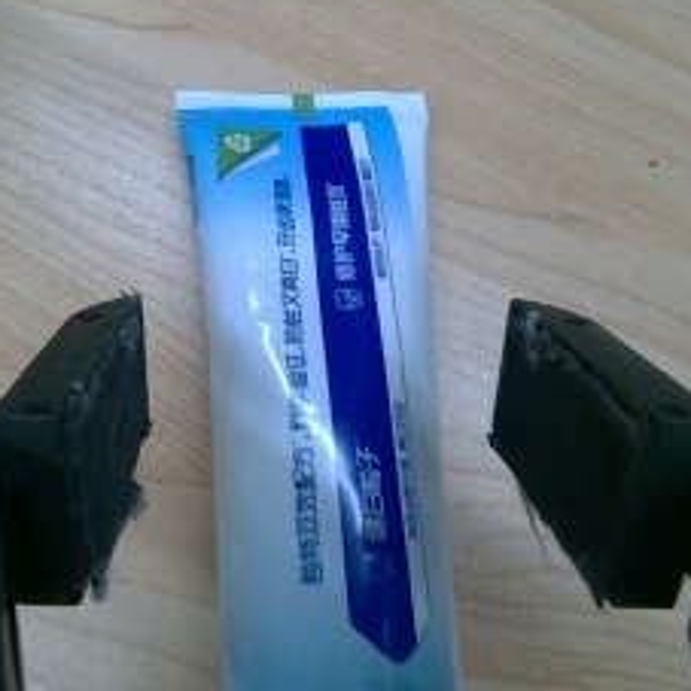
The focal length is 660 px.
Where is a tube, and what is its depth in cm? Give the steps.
Pixel: (327, 403)
Edge pixels: (210, 397), (432, 384)
Apparent size = √((432 - 210)² + (397 - 384)²) = 222 px
Real size ≈ 4.1 cm
Depth = focal length · real size / apparent size = 660 · 4.1 / 222 = 12.2 cm
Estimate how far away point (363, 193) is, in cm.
13.6
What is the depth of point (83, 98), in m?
0.16
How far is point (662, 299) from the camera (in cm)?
15.4
